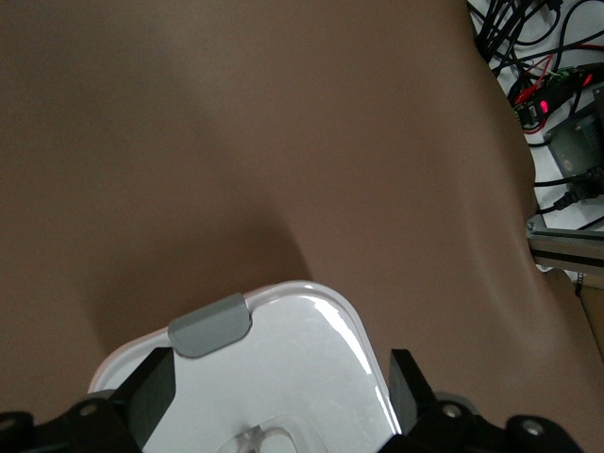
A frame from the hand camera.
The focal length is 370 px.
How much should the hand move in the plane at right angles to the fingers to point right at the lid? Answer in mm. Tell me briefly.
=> 1 mm right and 81 mm down should do it.
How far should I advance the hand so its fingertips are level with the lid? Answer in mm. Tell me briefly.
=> 141 mm or so.
